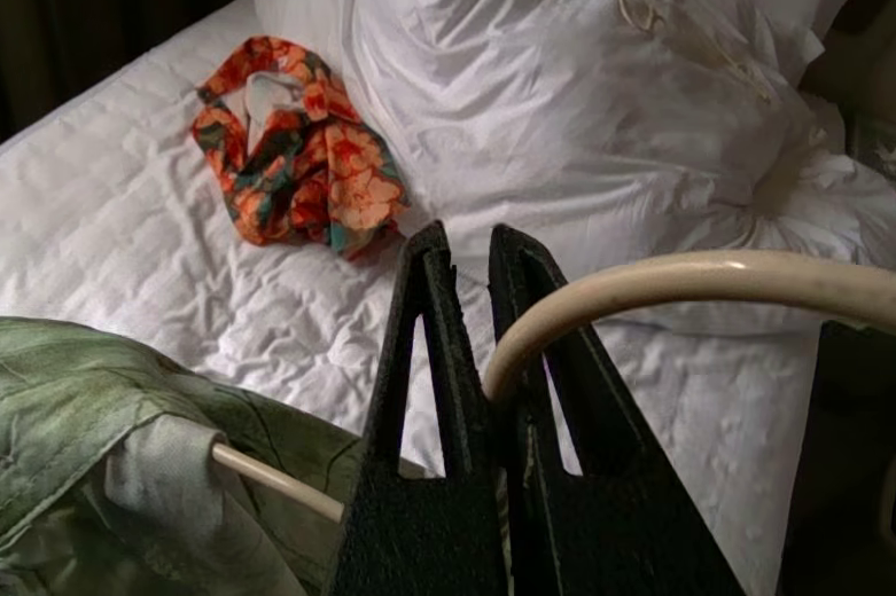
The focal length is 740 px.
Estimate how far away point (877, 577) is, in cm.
131.8
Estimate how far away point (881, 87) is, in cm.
153.8
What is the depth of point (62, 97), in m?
1.817
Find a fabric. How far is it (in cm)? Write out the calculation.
Location: (301, 163)
Opposite edges: (227, 205), (355, 111)
Apparent size = sqrt((355 - 227)^2 + (205 - 111)^2) = 159 px
Physical size: about 22.8 cm
Depth = focal length * physical size / apparent size = 740 * 22.8 / 159 = 106.1 cm
